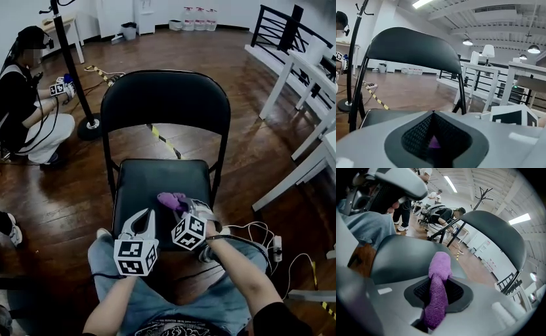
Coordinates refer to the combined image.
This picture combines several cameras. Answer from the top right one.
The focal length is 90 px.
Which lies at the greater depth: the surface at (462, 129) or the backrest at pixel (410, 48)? It's the backrest at pixel (410, 48).
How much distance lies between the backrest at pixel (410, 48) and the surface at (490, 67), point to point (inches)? About 46.9 in, straight-line.
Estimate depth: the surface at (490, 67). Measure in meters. It's roughly 1.154 m from the lens.
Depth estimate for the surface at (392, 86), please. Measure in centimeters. Roughly 163.5 cm from the viewpoint.
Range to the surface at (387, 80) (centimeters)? Estimated at 190.7 cm.
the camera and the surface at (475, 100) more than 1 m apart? yes
